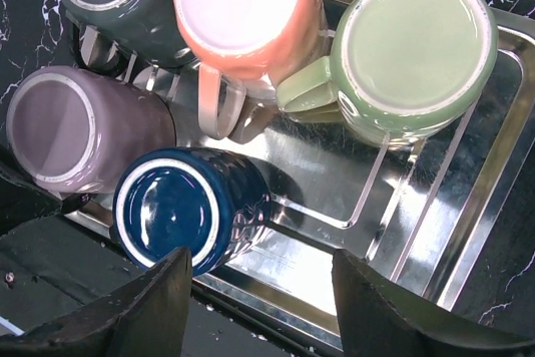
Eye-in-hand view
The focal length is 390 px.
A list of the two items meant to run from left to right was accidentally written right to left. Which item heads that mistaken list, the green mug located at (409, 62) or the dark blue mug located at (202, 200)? the green mug
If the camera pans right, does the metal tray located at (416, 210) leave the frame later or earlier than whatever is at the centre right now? later
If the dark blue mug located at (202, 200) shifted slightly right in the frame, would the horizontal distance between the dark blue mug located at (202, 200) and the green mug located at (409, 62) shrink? yes
